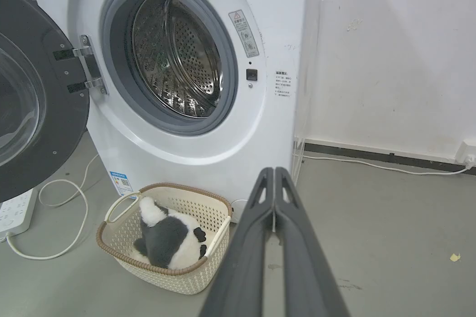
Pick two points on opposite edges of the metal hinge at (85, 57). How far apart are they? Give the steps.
Actual size ≈ 11.3 cm
Edge pixels: (79, 39), (95, 87)
Apparent size = √((95 − 79)² + (87 − 39)²) = 51 px
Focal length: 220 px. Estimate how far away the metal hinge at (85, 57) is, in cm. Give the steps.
Depth = focal length × actual size / apparent size = 220 × 11.3 / 51 = 48.7 cm
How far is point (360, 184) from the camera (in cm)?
90.7
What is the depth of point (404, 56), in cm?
78.8
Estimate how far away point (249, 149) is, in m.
0.520
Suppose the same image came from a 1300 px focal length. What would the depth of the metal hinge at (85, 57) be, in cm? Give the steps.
Depth = focal length × actual size / apparent size = 1300 × 11.3 / 51 = 288.0 cm
